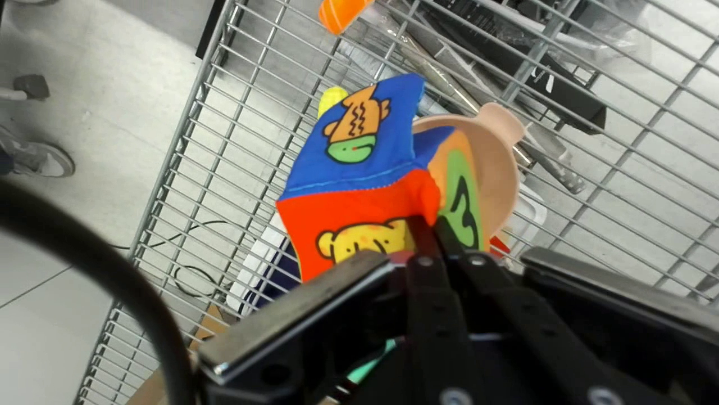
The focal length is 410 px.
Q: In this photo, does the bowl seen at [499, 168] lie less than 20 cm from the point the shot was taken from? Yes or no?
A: no
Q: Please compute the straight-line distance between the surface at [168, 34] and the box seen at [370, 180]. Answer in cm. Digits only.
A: 112.3
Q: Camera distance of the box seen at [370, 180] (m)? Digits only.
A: 0.171
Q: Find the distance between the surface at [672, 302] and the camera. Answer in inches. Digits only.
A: 4.2
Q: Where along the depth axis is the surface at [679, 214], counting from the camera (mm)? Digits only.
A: 1054
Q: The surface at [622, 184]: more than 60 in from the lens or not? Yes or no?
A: no
